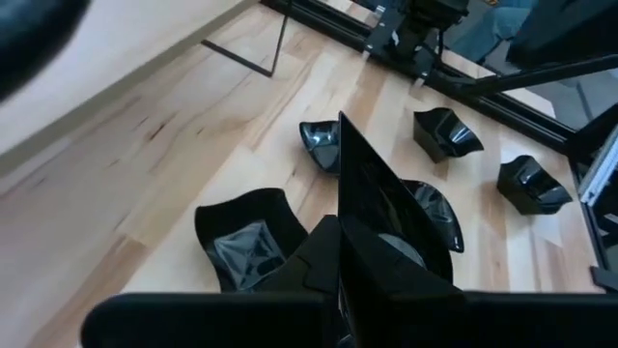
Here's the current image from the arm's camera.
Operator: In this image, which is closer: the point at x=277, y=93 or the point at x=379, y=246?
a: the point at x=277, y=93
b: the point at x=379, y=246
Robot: b
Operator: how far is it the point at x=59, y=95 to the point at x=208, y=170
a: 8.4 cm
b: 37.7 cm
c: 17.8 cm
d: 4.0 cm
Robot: c
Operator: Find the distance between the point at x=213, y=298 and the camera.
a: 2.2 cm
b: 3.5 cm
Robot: b
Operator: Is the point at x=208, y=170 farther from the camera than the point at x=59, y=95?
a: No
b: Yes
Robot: b
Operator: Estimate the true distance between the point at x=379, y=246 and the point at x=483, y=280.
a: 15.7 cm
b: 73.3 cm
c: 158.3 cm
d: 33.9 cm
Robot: d
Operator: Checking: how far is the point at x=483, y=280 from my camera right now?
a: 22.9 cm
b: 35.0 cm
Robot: b
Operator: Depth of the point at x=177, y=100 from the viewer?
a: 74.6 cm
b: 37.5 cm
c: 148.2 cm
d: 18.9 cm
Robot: b
